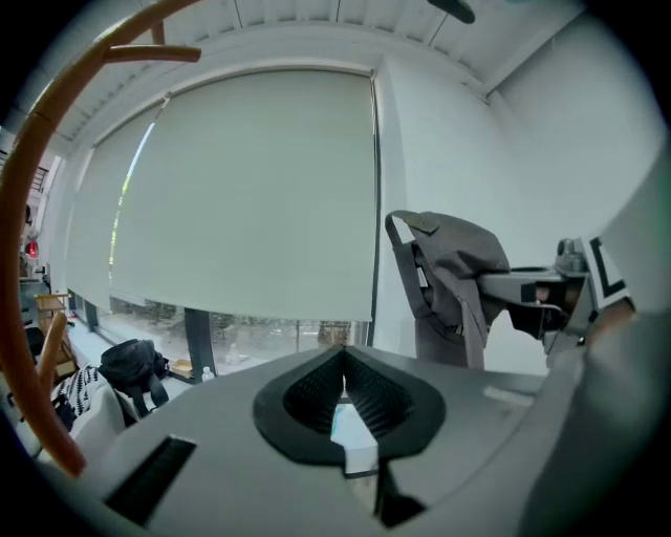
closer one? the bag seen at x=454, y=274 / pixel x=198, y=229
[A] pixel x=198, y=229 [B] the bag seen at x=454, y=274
[B]
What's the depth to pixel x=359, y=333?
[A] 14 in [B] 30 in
[B]
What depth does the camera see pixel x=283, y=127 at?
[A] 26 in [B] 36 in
[A]
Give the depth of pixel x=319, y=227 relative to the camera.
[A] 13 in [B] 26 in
[B]
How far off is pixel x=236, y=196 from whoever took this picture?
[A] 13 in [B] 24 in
[B]
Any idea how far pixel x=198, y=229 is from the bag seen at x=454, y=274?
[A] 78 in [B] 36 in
[B]
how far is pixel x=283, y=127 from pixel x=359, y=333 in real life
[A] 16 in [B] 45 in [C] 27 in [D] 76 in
[B]
